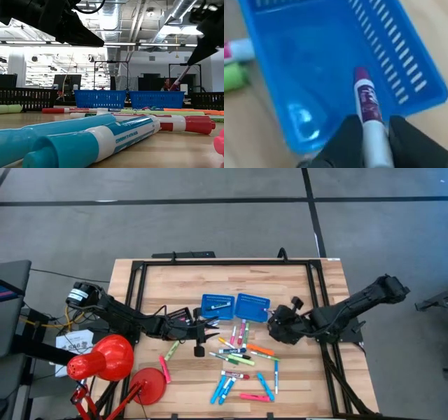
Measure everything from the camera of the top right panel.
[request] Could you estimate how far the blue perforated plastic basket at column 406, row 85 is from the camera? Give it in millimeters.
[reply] 247 mm
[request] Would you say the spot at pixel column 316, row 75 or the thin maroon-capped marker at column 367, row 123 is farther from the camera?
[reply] The spot at pixel column 316, row 75
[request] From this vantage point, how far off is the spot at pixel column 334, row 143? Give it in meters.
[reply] 0.084 m
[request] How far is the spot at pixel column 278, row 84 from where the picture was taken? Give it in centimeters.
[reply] 25.3 cm
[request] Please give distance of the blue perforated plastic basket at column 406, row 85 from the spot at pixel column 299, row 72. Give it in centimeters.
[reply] 8.8 cm
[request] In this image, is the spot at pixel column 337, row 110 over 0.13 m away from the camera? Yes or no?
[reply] Yes
